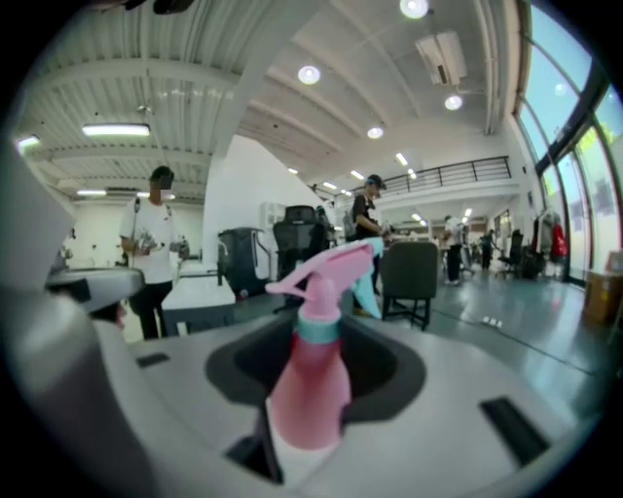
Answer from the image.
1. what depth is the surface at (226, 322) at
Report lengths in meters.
The distance from the camera to the surface at (226, 322) comes out to 0.71 m.
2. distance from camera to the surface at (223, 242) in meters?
In this image, the depth of the surface at (223, 242) is roughly 2.03 m.
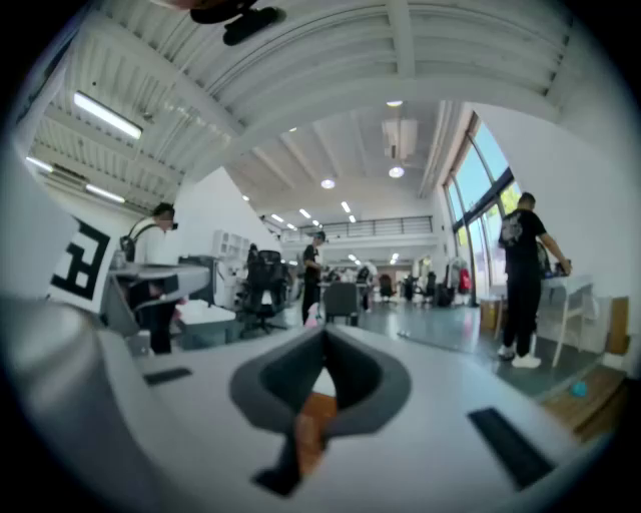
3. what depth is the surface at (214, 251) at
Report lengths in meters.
The distance from the camera to the surface at (214, 251) comes out to 3.20 m.
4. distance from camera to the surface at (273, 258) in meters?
In this image, the depth of the surface at (273, 258) is roughly 1.80 m.
